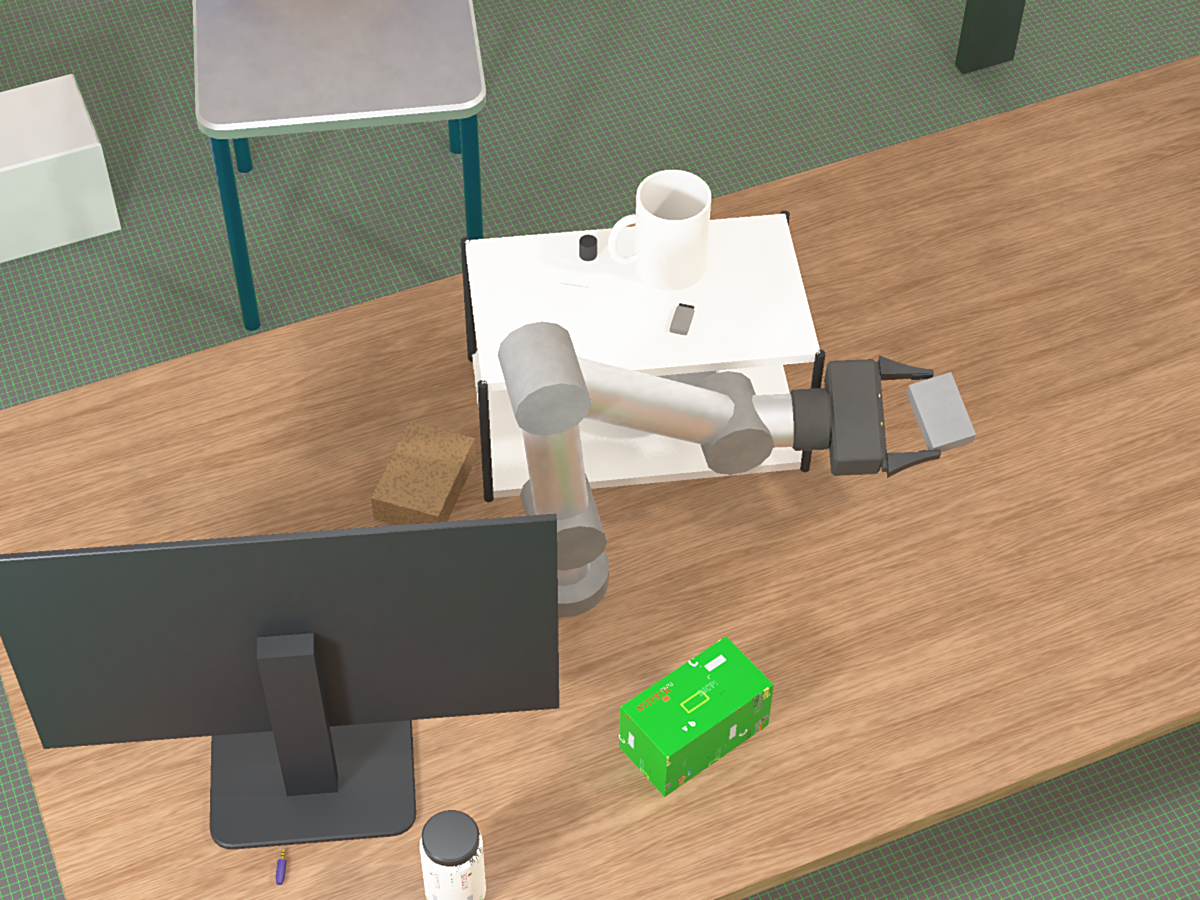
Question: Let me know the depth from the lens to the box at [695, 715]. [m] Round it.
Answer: 2.2

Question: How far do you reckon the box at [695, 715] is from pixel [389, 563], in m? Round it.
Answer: 0.4

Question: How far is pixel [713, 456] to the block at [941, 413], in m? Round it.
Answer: 0.3

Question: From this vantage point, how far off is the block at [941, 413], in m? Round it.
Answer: 2.4

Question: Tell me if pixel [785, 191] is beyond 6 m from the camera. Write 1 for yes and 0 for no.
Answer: 0

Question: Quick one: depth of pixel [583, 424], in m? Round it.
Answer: 2.6

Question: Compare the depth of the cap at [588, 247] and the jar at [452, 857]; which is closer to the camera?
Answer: jar

